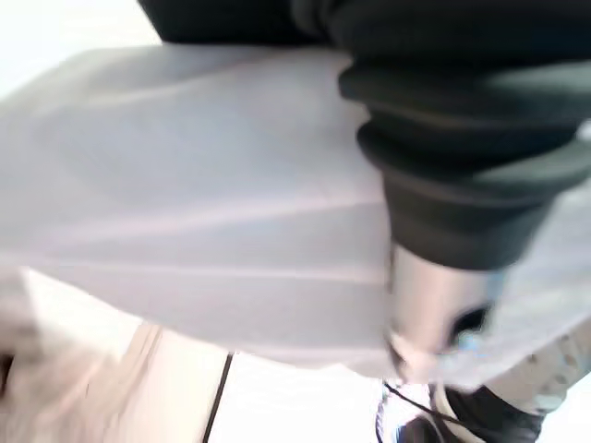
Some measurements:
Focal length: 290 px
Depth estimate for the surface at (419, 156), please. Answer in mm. 71 millimeters
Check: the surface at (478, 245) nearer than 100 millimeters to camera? yes
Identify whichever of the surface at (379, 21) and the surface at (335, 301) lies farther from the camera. the surface at (335, 301)
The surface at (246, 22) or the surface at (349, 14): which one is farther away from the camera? the surface at (246, 22)
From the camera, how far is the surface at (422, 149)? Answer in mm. 71 millimeters
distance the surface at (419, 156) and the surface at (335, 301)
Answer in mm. 73 millimeters
